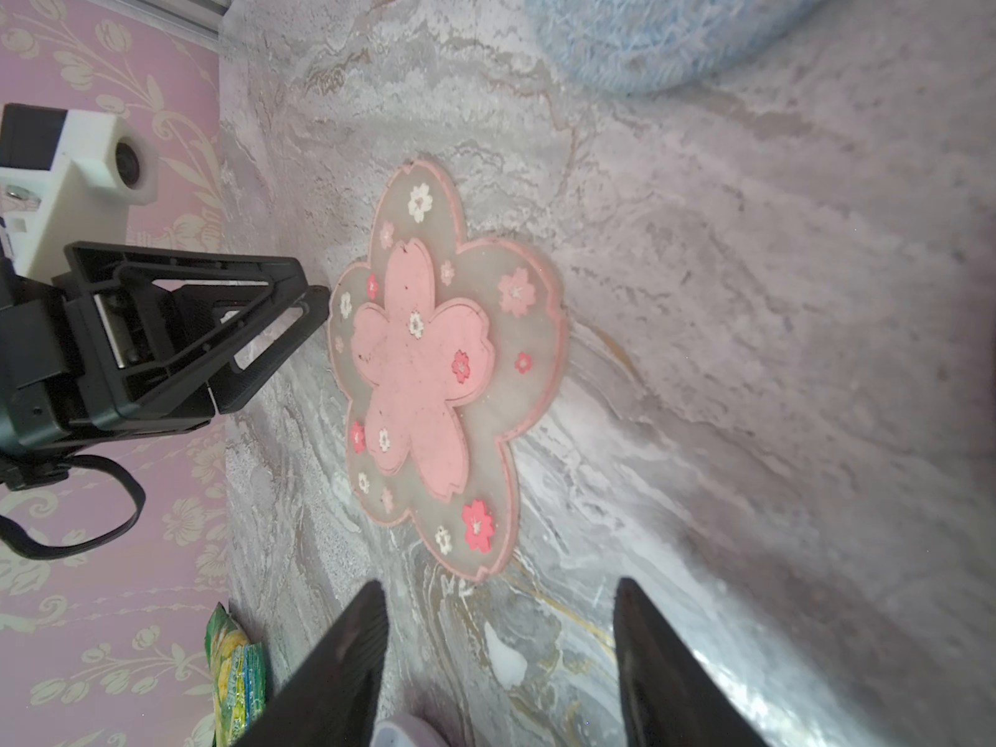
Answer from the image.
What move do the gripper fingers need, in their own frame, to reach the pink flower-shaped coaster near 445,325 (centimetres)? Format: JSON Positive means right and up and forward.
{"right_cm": -1.8, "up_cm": 2.6, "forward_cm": 9.2}
